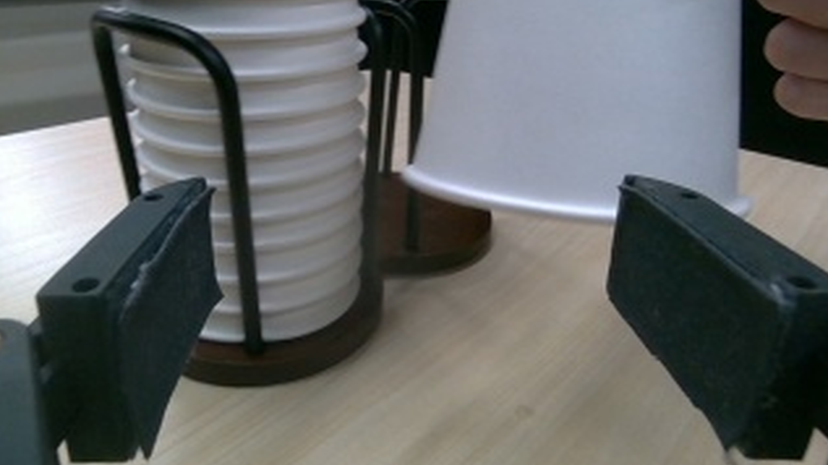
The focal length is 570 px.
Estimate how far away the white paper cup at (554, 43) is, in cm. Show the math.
True size ≈ 7.1 cm
Endpoints: (440, 43), (740, 43)
Size in pixels = 740 - 440 = 300 px
Distance = focal length × true size / size in pixels = 570 × 7.1 / 300 = 13.5 cm
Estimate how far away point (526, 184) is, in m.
0.130
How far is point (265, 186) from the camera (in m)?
0.187
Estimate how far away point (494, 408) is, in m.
0.205
